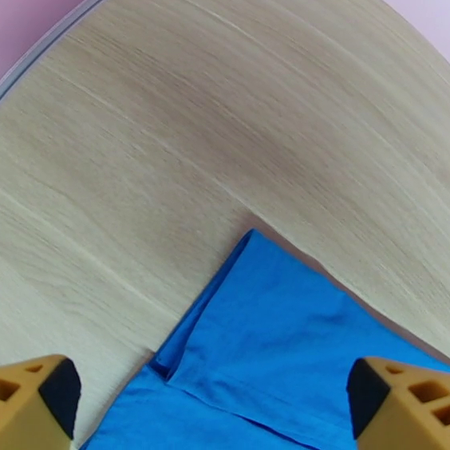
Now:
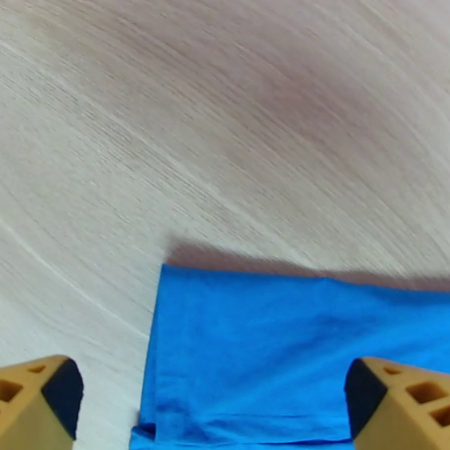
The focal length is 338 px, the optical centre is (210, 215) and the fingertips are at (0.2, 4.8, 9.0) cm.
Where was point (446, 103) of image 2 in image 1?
[425, 172]
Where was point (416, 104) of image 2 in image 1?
[406, 175]
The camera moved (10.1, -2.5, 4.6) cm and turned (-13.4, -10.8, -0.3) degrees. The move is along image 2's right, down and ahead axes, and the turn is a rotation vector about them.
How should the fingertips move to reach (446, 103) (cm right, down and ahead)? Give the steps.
Same point in image 1: (425, 172)
Lens distortion: too large to triangulate
Estimated depth: about 16.7 cm
Right of the camera: about 15.5 cm
Down from the camera: about -7.3 cm
From the fingertips = (right, down, depth) - fingertips = (15.5, -7.3, 16.7) - (0.2, 4.8, 9.0) = (15.3, -12.1, 7.7) cm
Between the fingers? no
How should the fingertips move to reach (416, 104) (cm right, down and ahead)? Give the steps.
Same point in image 1: (406, 175)
Lens distortion: too large to triangulate
Estimated depth: about 16.8 cm
Right of the camera: about 12.7 cm
Down from the camera: about -6.8 cm
From the fingertips = (right, down, depth) - fingertips = (12.7, -6.8, 16.8) - (0.2, 4.8, 9.0) = (12.5, -11.6, 7.8) cm
Between the fingers? no
